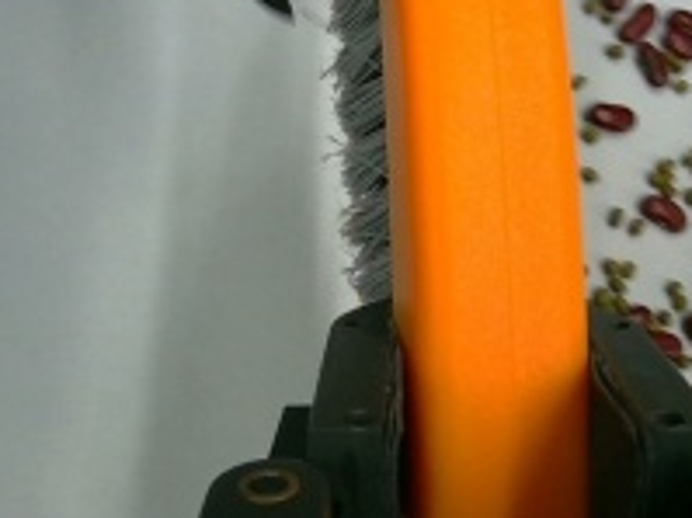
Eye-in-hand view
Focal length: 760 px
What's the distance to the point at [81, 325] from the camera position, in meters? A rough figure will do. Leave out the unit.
0.18
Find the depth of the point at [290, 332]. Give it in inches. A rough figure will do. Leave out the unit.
8
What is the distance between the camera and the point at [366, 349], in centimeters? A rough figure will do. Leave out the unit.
9
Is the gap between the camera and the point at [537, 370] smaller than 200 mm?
Yes.
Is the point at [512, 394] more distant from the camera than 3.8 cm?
Yes.
